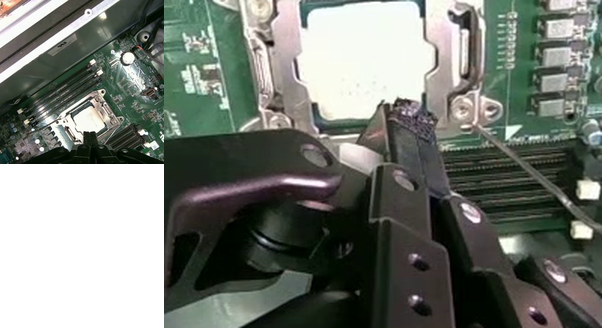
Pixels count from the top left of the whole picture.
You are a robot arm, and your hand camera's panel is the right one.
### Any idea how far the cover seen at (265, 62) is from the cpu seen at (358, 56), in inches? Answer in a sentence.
The cover seen at (265, 62) and the cpu seen at (358, 56) sit about 1.3in from each other.

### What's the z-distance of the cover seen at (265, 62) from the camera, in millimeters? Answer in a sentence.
Along the camera's viewing axis, the cover seen at (265, 62) is 213mm out.

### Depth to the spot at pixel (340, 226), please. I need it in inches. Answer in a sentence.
The spot at pixel (340, 226) appears at a camera distance of 4.4in.

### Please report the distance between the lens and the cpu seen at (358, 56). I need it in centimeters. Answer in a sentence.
Seen from the camera, the cpu seen at (358, 56) lies at a depth of 21.1cm.

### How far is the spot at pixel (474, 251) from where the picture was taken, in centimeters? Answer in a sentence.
The spot at pixel (474, 251) lies at roughly 11.0cm from the camera.

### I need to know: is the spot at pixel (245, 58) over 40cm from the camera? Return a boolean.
False

